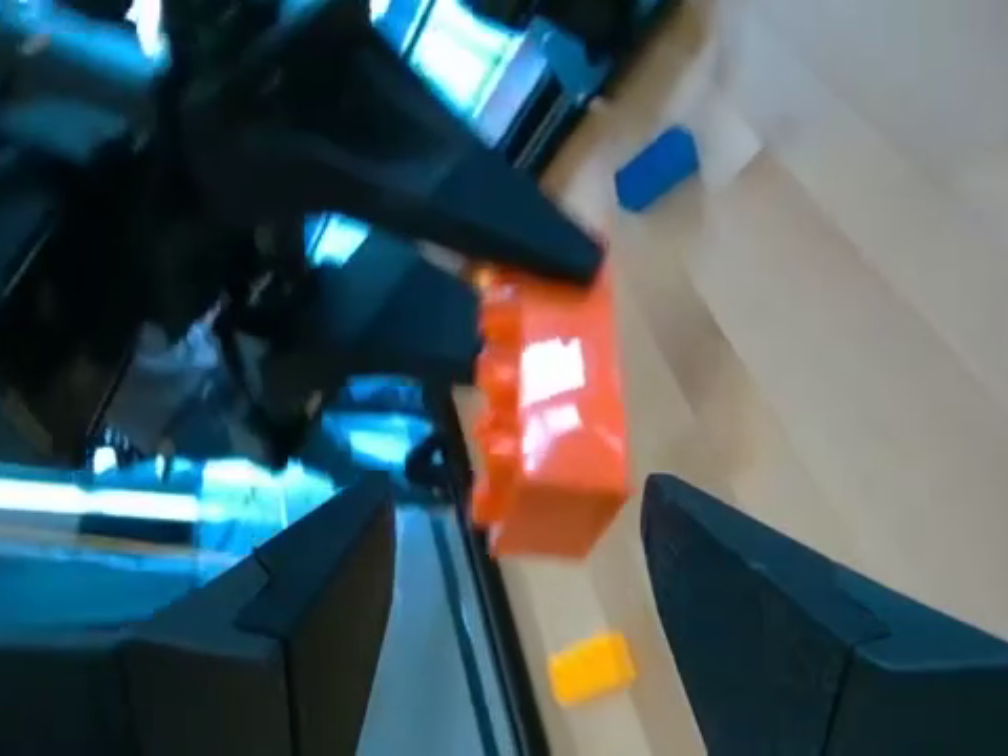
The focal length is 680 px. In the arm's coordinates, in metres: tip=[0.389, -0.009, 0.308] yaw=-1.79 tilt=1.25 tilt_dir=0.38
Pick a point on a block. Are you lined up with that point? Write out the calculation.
Block: at (553, 421)
Going straight down, the gripper lands at: (567, 513)
Error right in the picture ~ 0.002 m
Error up in the picture ~ 0.015 m
Picture right, in the arm's axes = (cos(yaw), sin(yaw)) = (cos(-1.79), sin(-1.79)) = (-0.217, -0.976)
Picture up, in the arm's axes = (-sin(yaw), cos(yaw)) = (0.976, -0.217)
Move = error right * picture right + error up * picture up = 0.002 * (-0.217, -0.976) + 0.015 * (0.976, -0.217) = (0.014, -0.005) m
Target = tip + move = (0.389, -0.009) + (0.014, -0.005) = (0.403, -0.014) m
Distance to move = sqrt(0.014**2 + (-0.005)**2) = 0.015 m
Lined up (within 0.02 m)? 0.015 < 0.02, so yes
